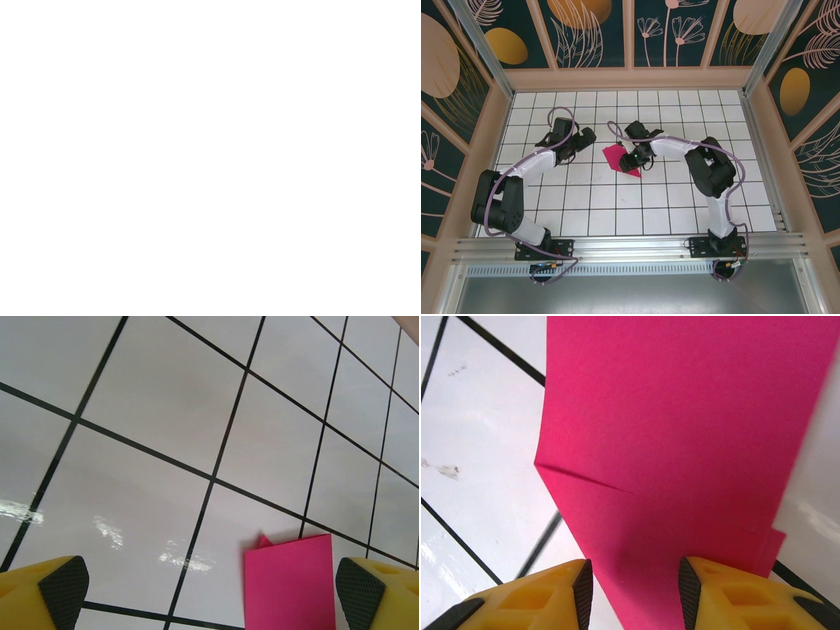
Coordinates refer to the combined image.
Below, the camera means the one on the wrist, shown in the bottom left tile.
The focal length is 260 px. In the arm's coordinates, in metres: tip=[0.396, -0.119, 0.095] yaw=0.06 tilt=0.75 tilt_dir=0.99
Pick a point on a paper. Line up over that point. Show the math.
Paper: pixel (288, 584)
Where the gripper would land: (146, 540)
Offset right in the picture ≈ 0.116 m
Offset up in the picture ≈ -0.041 m
Picture right, in the arm's axes = (cos(yaw), sin(yaw)) = (cos(0.06), sin(0.06)) = (0.998, 0.060)
Picture up, in the arm's axes = (-sin(yaw), cos(yaw)) = (-0.060, 0.998)
Move = offset right × picture right + offset up × picture up = 0.116 × (0.998, 0.060) + (-0.041) × (-0.060, 0.998) = (0.118, -0.034) m
Target = tip + move = (0.396, -0.119) + (0.118, -0.034) = (0.514, -0.153) m
Length of the move = √(0.118² + (-0.034)²) = 0.123 m
Lined up before moving (within 0.02 m)? 0.123 ≥ 0.02, so no
